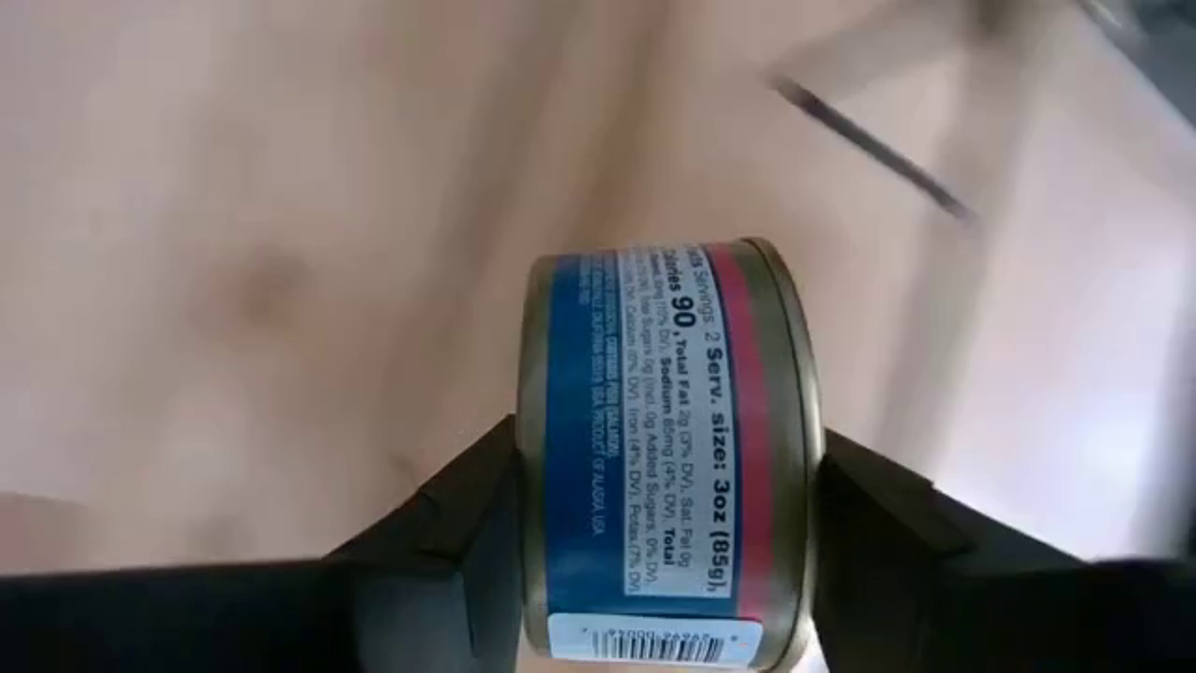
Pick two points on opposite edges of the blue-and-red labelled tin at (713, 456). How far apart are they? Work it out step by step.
Real size: about 4.2 cm
Edge pixels: (522, 456), (821, 456)
Apparent size = 821 - 522 = 299 px
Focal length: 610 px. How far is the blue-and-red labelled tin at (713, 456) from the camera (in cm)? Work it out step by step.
Depth = focal length * real size / apparent size = 610 * 4.2 / 299 = 8.6 cm
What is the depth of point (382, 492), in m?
0.284
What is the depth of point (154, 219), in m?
0.238
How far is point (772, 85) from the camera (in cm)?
38.5
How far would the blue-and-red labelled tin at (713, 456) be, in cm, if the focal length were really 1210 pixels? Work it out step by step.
Depth = focal length * real size / apparent size = 1210 * 4.2 / 299 = 17.0 cm
